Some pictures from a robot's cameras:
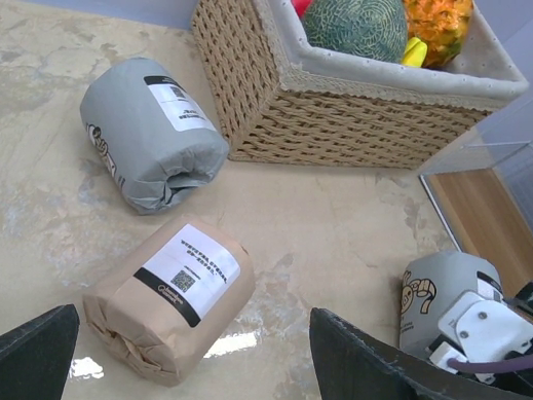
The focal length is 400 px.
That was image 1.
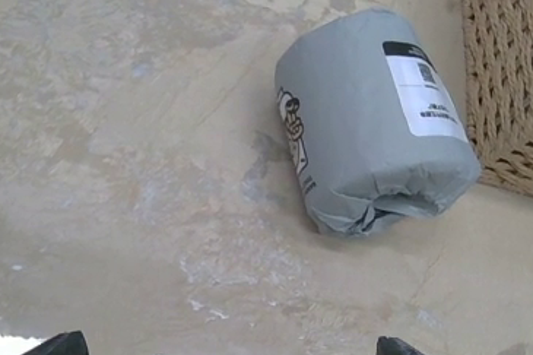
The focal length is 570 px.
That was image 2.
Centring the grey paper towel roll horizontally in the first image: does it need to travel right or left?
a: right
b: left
a: right
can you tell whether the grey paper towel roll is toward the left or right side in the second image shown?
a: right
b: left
a: right
